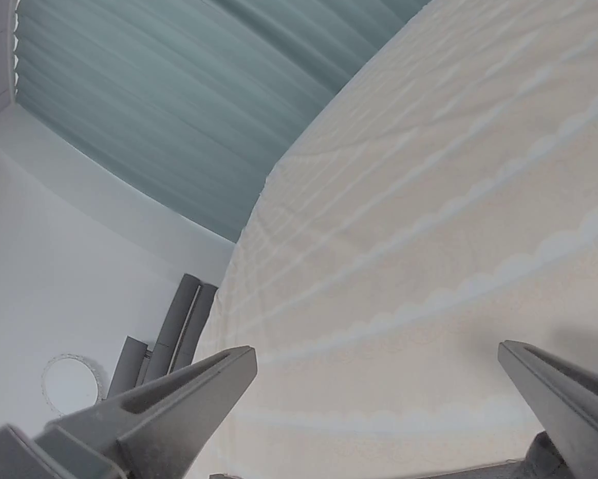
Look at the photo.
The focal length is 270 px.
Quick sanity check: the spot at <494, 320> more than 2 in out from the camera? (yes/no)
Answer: yes
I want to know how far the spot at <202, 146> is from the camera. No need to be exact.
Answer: 1.77 m.
